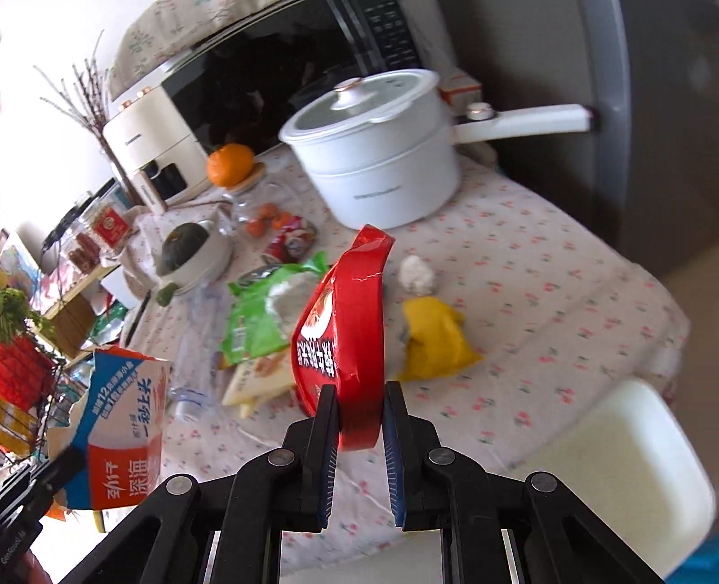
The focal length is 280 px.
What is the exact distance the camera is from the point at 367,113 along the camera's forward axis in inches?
13.12

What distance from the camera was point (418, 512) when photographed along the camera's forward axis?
64 mm

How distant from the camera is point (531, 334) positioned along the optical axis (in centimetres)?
29.0

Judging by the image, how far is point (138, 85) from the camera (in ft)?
1.725

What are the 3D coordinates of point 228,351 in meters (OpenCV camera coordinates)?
(-0.175, 0.065, 0.406)

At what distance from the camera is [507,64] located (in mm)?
475

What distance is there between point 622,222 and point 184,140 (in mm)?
878

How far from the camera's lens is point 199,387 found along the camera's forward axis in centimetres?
41.7

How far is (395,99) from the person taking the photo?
33.3 cm

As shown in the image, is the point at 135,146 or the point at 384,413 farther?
the point at 135,146

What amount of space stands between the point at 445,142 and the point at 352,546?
48.2cm

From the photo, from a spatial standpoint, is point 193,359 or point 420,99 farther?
point 193,359

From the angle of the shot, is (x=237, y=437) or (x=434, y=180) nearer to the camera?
(x=237, y=437)

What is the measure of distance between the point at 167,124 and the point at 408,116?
56.3 cm

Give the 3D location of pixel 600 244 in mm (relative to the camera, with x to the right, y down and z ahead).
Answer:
(285, -69, 310)

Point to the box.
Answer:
(124, 427)

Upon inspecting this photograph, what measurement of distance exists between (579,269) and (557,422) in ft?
0.576

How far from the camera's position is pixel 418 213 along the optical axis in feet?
1.446
